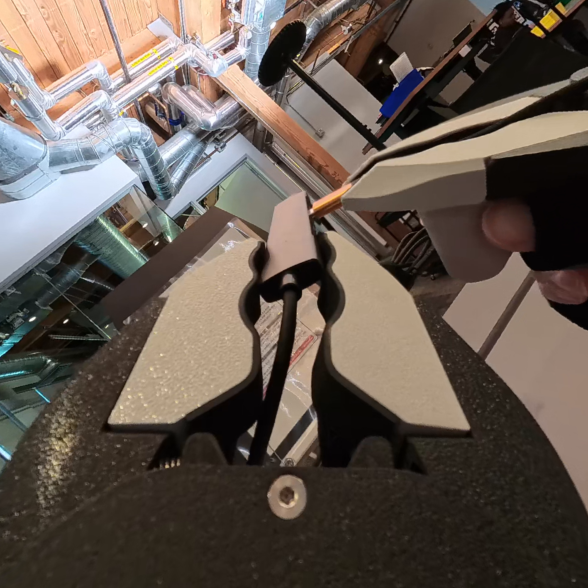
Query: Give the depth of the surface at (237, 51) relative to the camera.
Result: About 272.2 cm
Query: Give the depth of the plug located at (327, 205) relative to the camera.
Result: About 14.6 cm
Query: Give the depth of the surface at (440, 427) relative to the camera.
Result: About 6.6 cm
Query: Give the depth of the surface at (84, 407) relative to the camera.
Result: About 6.7 cm
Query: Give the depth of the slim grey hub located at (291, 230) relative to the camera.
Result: About 12.8 cm
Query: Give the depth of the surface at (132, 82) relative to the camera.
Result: About 252.0 cm
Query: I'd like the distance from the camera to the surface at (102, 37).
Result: About 261.4 cm
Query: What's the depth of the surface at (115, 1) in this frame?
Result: About 244.0 cm
